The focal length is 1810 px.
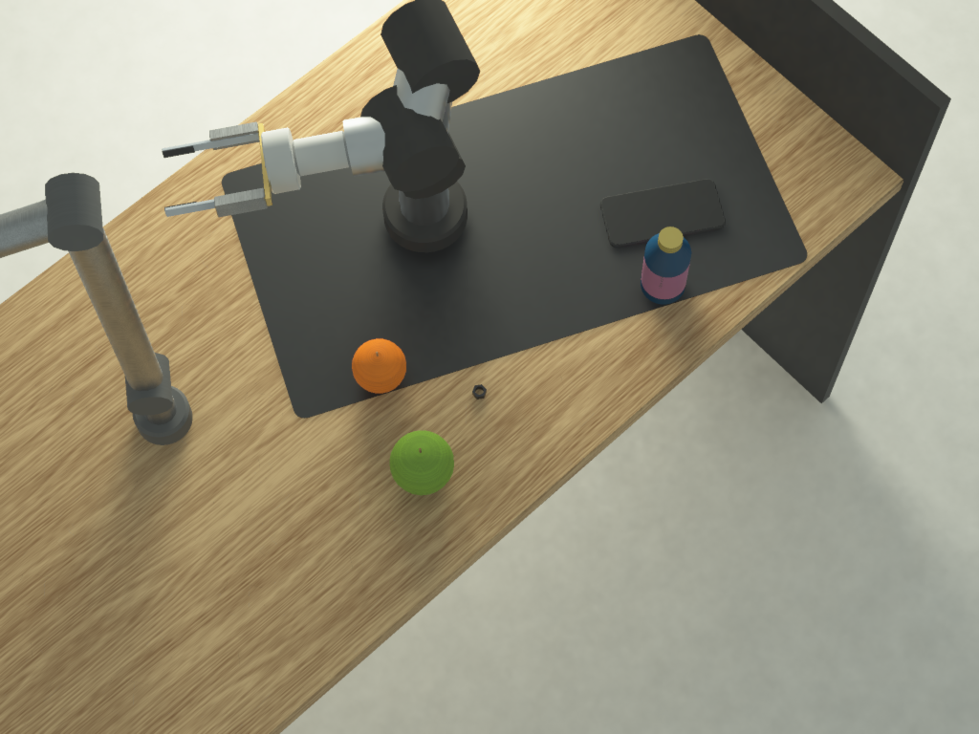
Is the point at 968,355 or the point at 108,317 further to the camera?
the point at 968,355

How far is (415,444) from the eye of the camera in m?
2.169

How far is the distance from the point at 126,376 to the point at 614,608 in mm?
1105

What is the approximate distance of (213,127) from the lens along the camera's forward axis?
3.308m

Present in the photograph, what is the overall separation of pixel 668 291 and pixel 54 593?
2.762ft

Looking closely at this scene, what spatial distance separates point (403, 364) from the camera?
224.2 centimetres

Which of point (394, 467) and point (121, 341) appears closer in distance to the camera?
point (121, 341)

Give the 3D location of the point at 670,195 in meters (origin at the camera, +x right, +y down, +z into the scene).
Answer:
(0.238, -0.225, 2.374)

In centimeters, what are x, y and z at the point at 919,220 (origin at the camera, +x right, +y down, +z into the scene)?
(76.4, -26.1, 321.2)

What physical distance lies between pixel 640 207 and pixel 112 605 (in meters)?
0.840

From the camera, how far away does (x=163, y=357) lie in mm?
2158

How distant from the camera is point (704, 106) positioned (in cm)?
243.8

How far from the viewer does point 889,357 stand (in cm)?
310.5

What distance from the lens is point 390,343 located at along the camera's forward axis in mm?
2244

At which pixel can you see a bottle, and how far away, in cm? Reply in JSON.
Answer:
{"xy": [665, 267], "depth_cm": 223.3}

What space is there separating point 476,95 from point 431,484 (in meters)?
0.585

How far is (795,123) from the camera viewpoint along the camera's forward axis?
7.962 feet

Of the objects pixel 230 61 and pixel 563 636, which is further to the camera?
pixel 230 61
